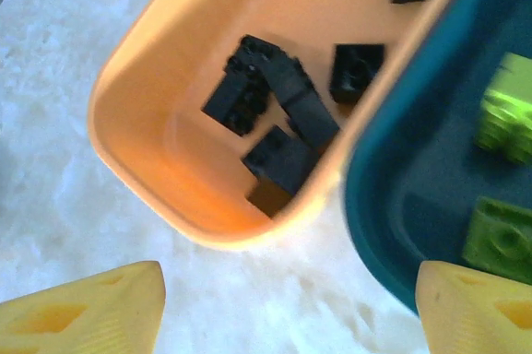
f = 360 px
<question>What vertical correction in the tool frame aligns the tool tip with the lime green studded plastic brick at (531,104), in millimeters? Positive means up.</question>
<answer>+24</answer>
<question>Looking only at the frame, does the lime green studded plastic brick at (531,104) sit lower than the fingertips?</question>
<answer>no</answer>
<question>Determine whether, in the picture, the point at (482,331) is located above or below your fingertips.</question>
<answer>below</answer>
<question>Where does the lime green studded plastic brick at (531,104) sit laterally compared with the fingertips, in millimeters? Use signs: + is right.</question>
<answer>+95</answer>
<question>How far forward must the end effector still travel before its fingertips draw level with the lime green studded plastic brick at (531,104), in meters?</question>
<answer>0.065</answer>
